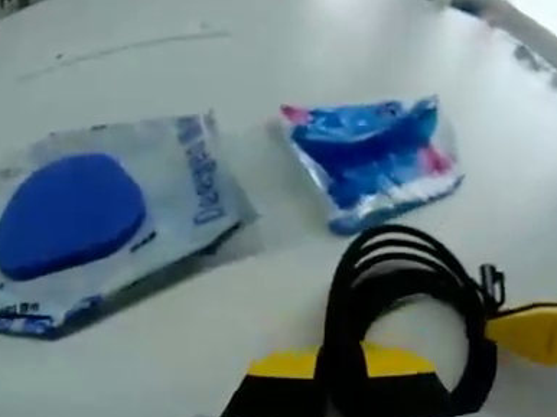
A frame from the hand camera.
From the lens, the spot at column 510, row 269 is about 17.2 cm away.
Of the spot at column 315, row 235 and the spot at column 319, row 26, the camera is closer to the spot at column 315, row 235.
Between the spot at column 511, row 345 and the spot at column 393, row 179, the one lying at greater depth is the spot at column 393, row 179.
